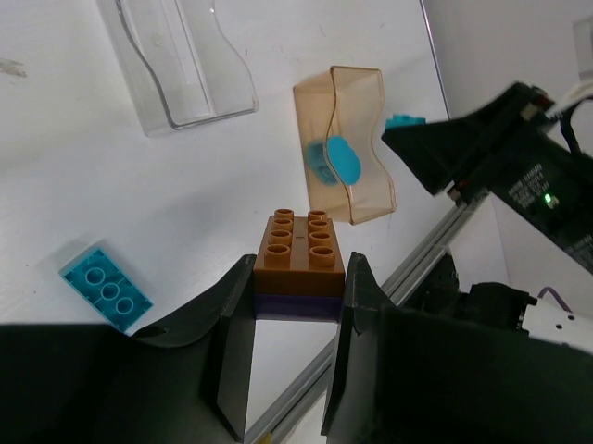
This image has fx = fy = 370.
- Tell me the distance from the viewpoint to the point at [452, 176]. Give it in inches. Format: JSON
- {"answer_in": 11.4}
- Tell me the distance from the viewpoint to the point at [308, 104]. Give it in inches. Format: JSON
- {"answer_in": 16.3}
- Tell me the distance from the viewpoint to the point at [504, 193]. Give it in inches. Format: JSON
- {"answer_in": 11.1}
